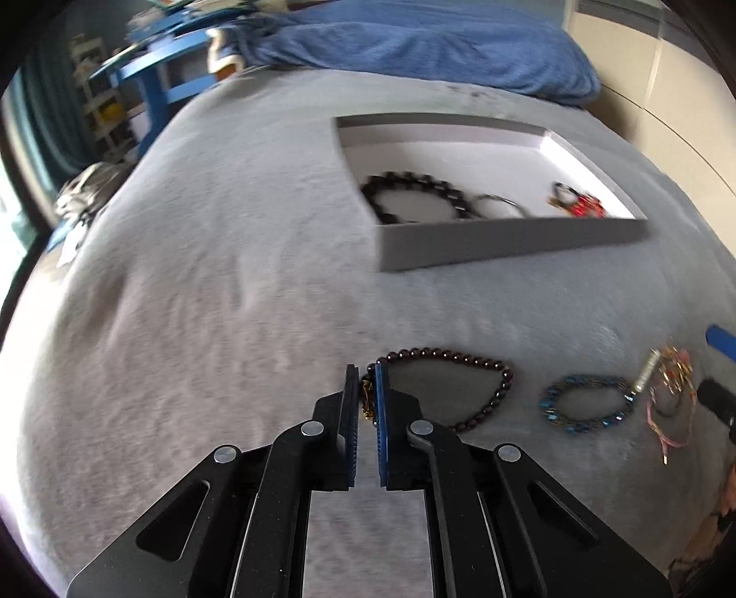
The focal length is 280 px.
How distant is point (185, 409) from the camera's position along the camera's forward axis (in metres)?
0.113

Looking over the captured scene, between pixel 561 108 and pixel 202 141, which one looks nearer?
pixel 202 141

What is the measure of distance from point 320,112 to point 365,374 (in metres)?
0.396

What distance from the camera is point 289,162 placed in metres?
0.249

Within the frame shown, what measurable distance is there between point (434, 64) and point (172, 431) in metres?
1.017

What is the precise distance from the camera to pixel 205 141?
292 mm

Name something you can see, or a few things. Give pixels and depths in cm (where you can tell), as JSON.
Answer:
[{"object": "grey bed", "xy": [184, 276], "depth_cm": 16.3}, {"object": "dark bead bracelet", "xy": [460, 359]}, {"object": "blue bracelet", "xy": [584, 405]}, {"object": "tray", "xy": [506, 248], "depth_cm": 16.7}]

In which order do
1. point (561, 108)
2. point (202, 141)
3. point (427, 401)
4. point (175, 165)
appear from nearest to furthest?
1. point (427, 401)
2. point (175, 165)
3. point (202, 141)
4. point (561, 108)

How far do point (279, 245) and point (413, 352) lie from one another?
112mm

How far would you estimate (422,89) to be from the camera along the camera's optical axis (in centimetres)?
45.9

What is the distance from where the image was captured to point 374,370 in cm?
12.1

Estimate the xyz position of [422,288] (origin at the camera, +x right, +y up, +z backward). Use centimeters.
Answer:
(3.1, 0.9, -16.0)

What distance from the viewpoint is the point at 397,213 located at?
19.6 centimetres

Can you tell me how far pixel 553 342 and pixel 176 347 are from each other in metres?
0.216

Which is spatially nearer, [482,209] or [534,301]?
[534,301]

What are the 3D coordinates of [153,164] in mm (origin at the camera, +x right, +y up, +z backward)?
(-288, 186, -264)

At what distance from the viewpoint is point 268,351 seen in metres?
0.136

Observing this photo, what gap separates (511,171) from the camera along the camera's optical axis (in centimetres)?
24.9
